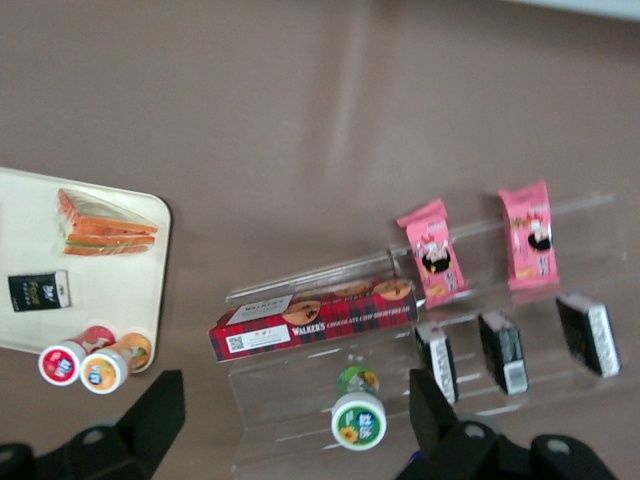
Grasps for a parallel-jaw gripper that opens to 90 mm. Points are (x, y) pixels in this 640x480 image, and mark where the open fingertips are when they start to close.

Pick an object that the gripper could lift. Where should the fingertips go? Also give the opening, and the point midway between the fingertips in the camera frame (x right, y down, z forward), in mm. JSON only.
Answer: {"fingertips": [[322, 409], [393, 408]], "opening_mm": 76, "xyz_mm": [36, 181, 411]}

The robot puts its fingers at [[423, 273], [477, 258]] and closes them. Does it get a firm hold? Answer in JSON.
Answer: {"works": false, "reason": "finger_hits_object"}

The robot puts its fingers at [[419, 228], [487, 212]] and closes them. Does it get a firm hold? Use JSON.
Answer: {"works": false, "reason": "finger_hits_object"}

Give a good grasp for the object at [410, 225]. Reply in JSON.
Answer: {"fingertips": [[392, 247], [459, 232]]}

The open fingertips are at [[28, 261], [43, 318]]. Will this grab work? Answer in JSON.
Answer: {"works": true}

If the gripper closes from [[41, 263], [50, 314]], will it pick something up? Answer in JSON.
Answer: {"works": true}

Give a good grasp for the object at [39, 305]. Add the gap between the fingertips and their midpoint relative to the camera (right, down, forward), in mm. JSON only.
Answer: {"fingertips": [[41, 264], [49, 313]], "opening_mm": 74, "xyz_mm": [-412, 73, 564]}

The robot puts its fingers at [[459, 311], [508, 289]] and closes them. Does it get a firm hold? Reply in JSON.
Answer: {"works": false, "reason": "misses"}

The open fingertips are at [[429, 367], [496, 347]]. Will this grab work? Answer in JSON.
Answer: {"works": false, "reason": "finger_hits_object"}

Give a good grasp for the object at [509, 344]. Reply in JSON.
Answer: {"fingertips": [[466, 364], [535, 341]]}

